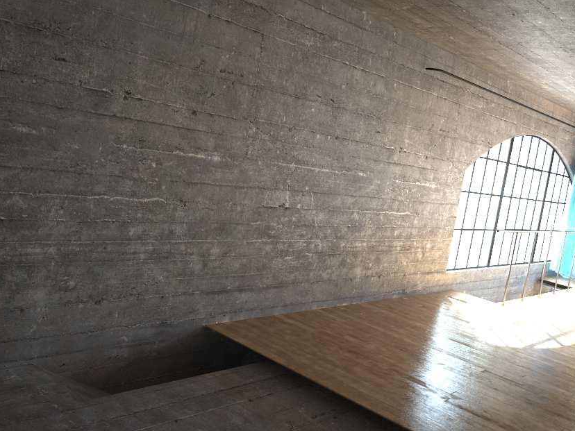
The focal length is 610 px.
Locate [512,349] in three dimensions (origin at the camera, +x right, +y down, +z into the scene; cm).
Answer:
(184, 109, 510)

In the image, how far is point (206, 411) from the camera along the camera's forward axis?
128 inches

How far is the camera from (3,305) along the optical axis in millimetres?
3254

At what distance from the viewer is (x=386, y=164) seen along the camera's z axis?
5.61 meters

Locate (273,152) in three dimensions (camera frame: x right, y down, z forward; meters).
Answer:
(-0.10, -0.47, 4.49)

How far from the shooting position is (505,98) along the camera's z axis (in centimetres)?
685

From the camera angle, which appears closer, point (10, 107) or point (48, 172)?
point (10, 107)

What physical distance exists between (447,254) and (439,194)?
80 cm

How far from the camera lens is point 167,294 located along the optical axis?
4045mm

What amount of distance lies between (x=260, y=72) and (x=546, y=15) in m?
2.00

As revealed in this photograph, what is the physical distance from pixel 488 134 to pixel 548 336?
2433 millimetres

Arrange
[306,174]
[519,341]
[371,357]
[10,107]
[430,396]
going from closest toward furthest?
[10,107] → [430,396] → [371,357] → [306,174] → [519,341]

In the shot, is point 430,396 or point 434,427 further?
point 430,396

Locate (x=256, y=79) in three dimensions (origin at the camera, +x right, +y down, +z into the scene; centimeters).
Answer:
(-22, -95, 421)

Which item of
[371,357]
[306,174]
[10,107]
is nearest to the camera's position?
[10,107]

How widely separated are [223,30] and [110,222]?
142 centimetres

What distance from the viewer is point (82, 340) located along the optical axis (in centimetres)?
366

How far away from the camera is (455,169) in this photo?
663 centimetres

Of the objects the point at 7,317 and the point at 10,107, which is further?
the point at 7,317

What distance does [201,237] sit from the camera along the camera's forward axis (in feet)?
13.6

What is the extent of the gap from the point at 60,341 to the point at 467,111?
480cm

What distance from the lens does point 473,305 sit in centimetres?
653

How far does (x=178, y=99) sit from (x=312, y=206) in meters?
1.62
